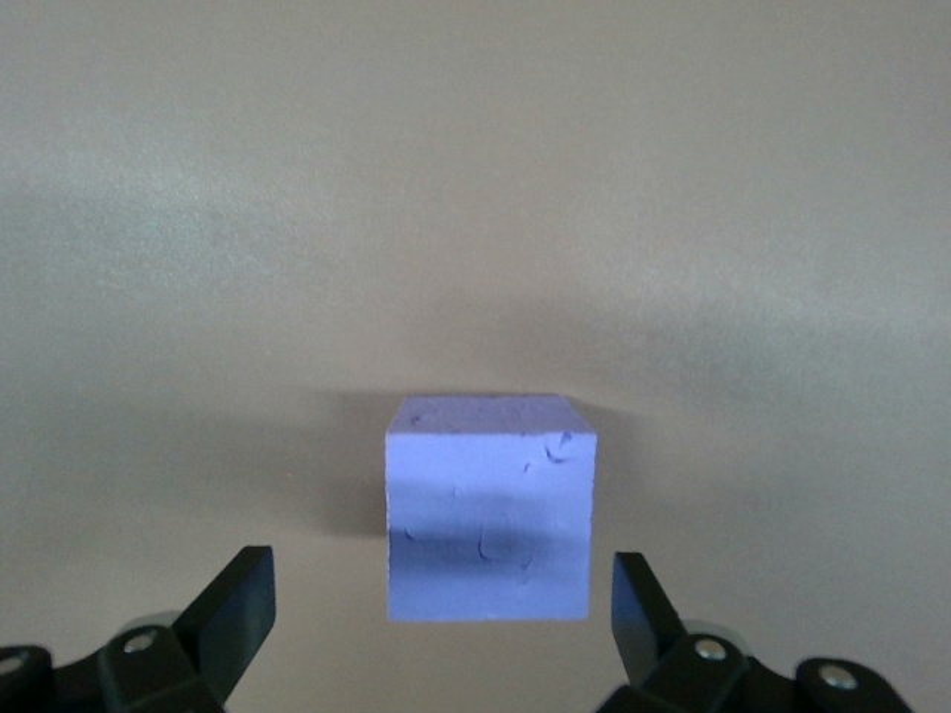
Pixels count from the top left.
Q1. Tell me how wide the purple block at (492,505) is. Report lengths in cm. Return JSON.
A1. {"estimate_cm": 6.1}

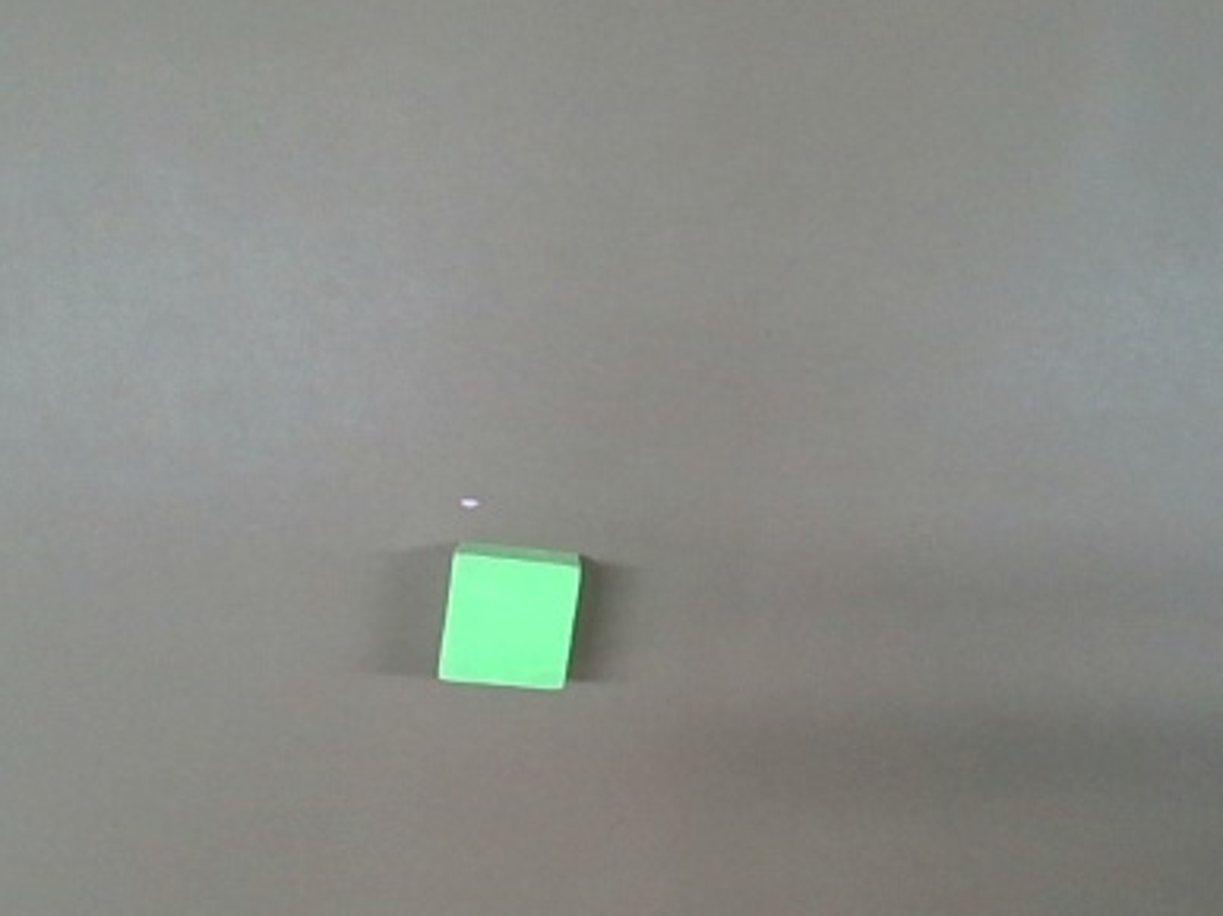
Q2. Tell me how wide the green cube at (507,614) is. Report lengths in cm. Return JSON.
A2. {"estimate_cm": 6.1}

